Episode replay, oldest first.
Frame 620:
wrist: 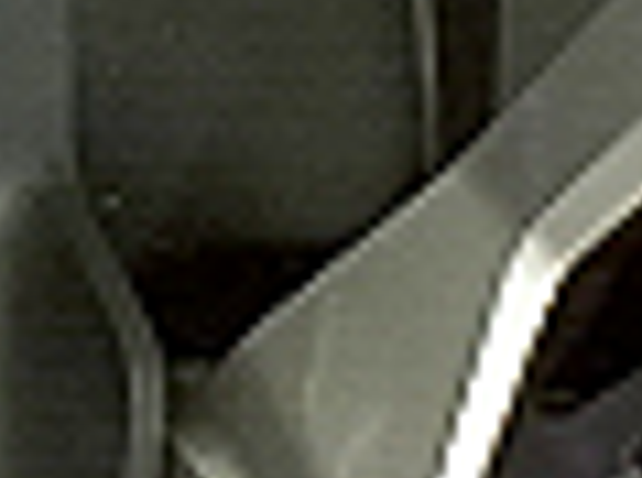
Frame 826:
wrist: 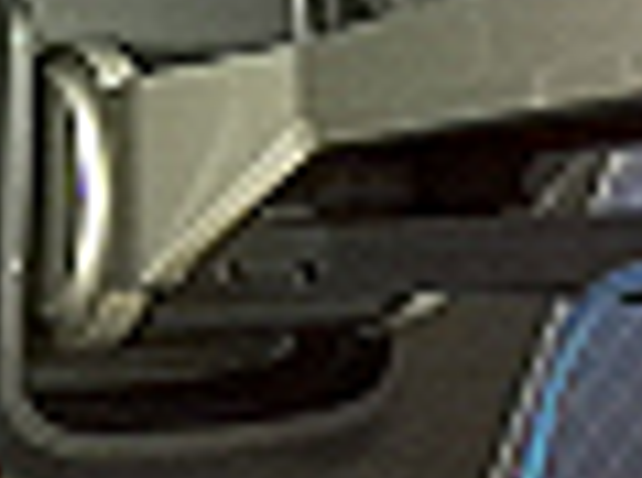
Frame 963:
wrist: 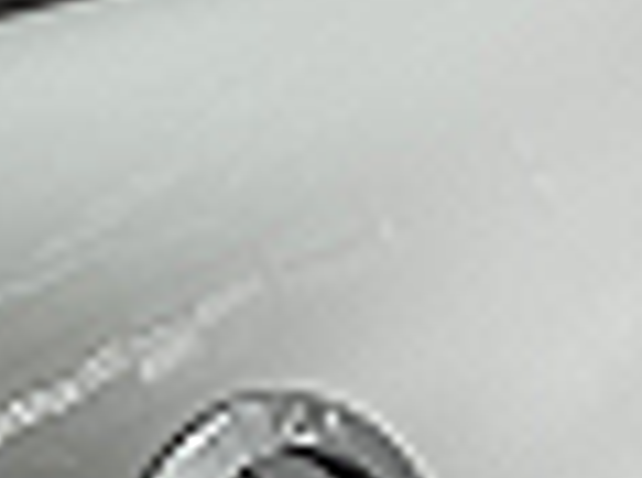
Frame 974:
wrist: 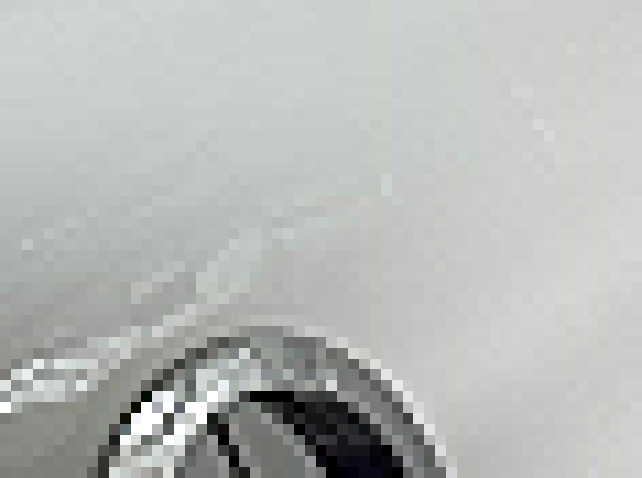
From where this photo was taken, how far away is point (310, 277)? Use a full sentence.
As far as I can tell, point (310, 277) is 0.143m from the camera.

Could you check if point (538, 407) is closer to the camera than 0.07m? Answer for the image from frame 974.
no

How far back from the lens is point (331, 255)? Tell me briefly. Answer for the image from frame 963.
The estimated depth of point (331, 255) from the camera is 0.152m.

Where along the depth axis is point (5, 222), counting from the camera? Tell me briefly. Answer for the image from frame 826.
The depth at point (5, 222) is 0.367m.

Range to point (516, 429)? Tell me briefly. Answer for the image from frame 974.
The z-distance from the camera to point (516, 429) is 0.162m.

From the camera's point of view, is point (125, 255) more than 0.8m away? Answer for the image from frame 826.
no

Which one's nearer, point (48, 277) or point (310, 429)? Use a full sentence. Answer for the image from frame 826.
For point (48, 277) versus point (310, 429), closer to the camera is point (48, 277).

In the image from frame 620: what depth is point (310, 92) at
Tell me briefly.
Point (310, 92) lies at roughly 0.372m from the camera.

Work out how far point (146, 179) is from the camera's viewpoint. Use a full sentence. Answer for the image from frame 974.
Relative to the camera, point (146, 179) sits at a depth of 0.128m.

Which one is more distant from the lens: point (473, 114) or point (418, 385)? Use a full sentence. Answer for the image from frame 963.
Seen from the camera, of point (473, 114) and point (418, 385) the further one is point (473, 114).

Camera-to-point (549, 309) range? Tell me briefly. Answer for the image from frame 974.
The z-distance from the camera to point (549, 309) is 0.175m.

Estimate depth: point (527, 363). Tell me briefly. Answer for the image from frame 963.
From the lens, point (527, 363) is about 0.176m away.

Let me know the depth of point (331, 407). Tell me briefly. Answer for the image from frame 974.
In camera coordinates, point (331, 407) has a depth of 0.138m.

